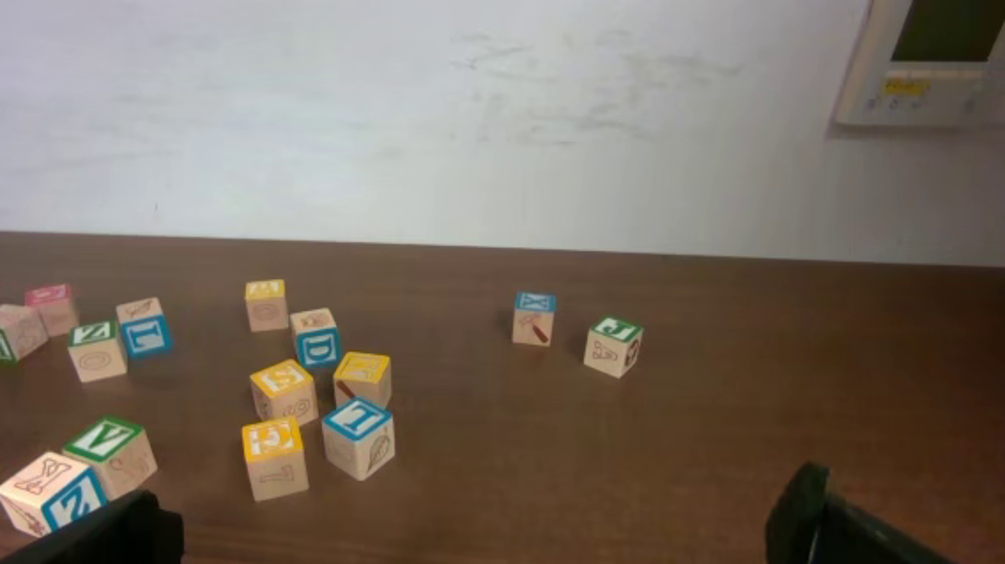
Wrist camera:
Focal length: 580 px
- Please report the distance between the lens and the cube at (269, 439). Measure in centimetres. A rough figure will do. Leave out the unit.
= 31
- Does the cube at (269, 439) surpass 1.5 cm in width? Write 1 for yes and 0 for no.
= 1
